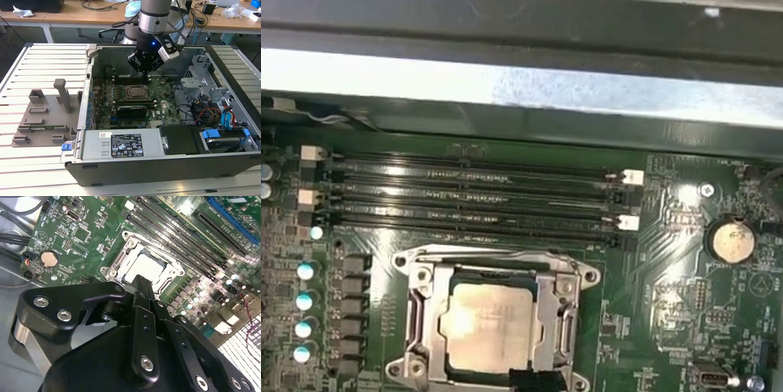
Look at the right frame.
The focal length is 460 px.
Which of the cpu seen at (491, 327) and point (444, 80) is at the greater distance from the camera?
That would be the cpu seen at (491, 327).
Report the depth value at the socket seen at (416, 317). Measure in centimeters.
Looks like 22.5 cm.
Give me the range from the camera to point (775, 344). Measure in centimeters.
Its depth is about 22.8 cm.
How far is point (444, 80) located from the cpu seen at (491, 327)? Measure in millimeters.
Estimated: 167 mm.
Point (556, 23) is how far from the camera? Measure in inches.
Around 3.0 in.
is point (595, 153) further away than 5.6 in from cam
yes
